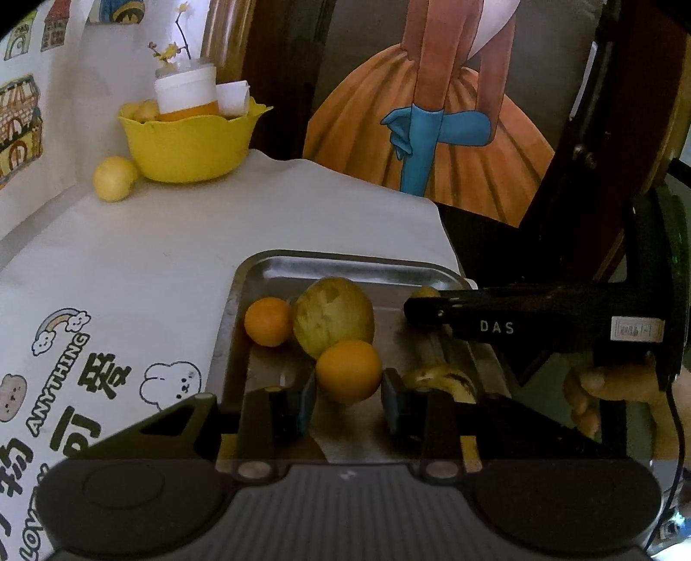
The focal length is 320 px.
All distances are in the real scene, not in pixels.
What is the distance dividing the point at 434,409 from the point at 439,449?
0.067ft

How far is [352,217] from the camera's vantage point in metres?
0.38

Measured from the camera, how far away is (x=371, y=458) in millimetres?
167

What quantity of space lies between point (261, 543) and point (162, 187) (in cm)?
42.5

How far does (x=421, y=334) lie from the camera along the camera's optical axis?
0.817ft

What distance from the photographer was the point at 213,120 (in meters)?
0.29

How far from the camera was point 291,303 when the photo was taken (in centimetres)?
24.7

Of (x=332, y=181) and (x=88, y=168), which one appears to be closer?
(x=88, y=168)

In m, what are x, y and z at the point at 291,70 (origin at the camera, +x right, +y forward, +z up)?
(-0.121, 0.556, 0.493)

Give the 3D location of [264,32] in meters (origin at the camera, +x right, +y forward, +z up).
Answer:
(-0.148, 0.406, 0.473)

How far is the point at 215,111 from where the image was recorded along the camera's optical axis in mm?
337

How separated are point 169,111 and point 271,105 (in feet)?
1.23

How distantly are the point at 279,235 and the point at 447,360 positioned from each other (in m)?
0.20

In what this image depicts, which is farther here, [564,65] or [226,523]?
[564,65]

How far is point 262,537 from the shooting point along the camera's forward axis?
0.04m

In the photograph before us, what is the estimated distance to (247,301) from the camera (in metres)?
0.23

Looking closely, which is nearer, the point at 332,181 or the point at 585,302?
the point at 585,302

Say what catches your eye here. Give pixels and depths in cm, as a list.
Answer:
- banana (445, 380): 16.4 cm
- smaller orange (268, 322): 19.8 cm
- metal tray (346, 259): 28.1 cm
- white jar (186, 89): 28.6 cm
- yellow bowl (190, 147): 30.7 cm
- spotted mango (333, 317): 17.8 cm
